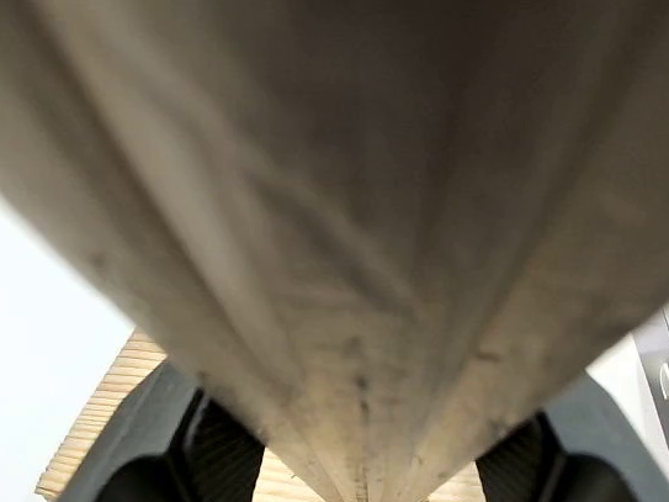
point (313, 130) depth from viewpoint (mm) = 31
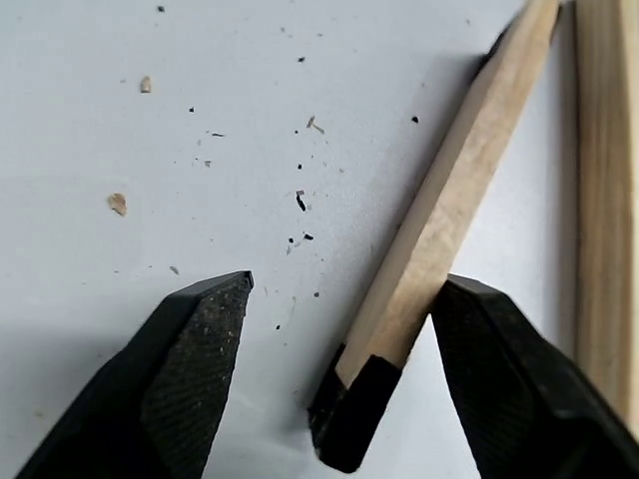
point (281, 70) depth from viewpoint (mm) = 121
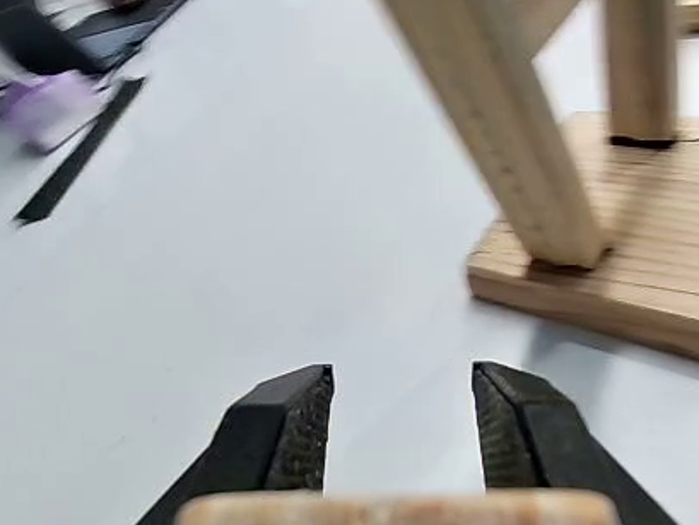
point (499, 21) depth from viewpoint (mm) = 171
